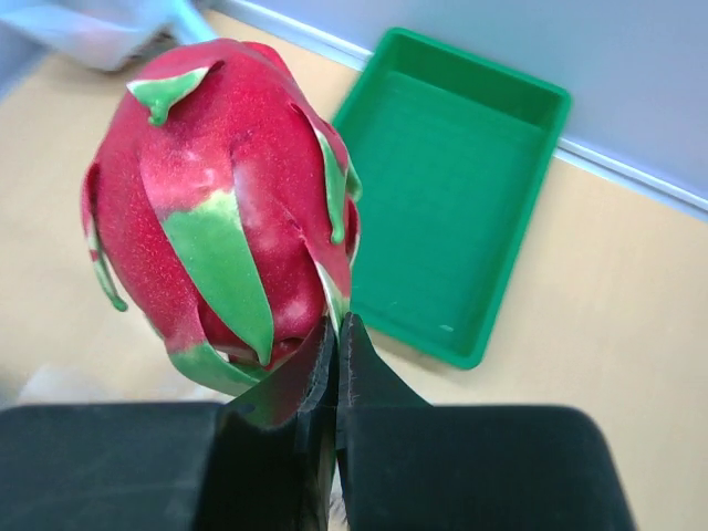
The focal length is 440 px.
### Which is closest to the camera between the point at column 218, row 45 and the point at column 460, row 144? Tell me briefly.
The point at column 218, row 45.

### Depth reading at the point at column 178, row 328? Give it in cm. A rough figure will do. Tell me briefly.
Roughly 13 centimetres.

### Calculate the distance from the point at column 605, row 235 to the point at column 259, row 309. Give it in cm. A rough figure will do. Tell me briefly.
~52 centimetres

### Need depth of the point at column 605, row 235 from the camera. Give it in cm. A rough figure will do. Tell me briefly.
Roughly 53 centimetres.

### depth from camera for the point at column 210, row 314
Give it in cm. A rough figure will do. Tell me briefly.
Maybe 13 centimetres.

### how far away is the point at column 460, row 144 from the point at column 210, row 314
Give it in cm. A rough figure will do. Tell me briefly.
Just about 50 centimetres.

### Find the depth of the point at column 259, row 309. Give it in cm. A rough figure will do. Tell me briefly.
About 13 centimetres.

